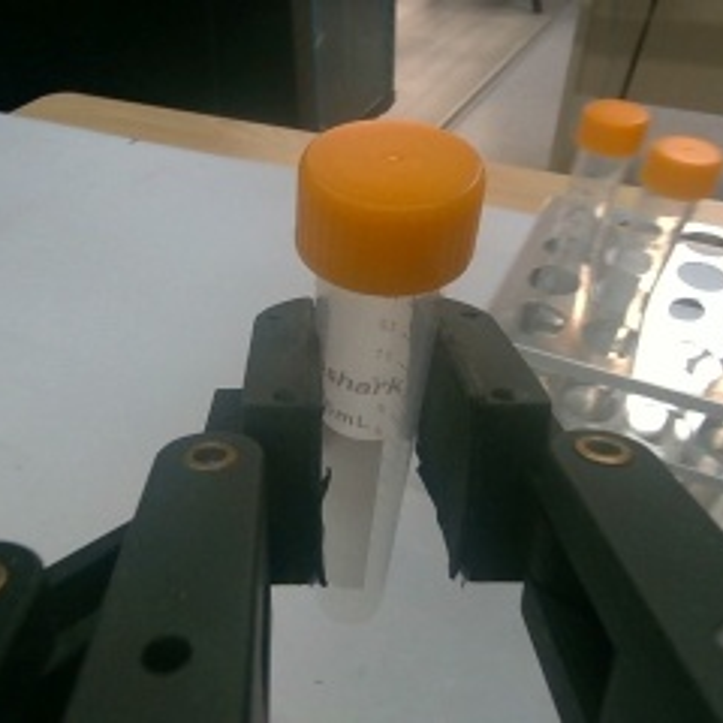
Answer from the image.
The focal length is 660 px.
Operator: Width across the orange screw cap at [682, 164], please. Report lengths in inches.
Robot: Approximately 0.8 in
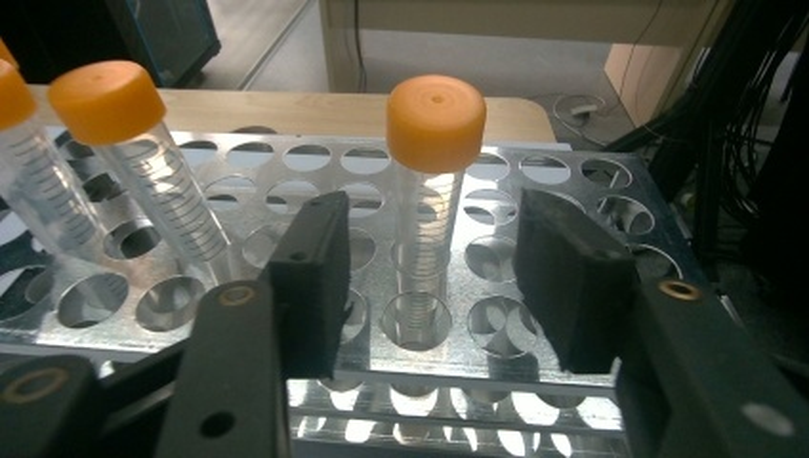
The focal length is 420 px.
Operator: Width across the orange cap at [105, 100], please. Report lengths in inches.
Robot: Approximately 0.8 in
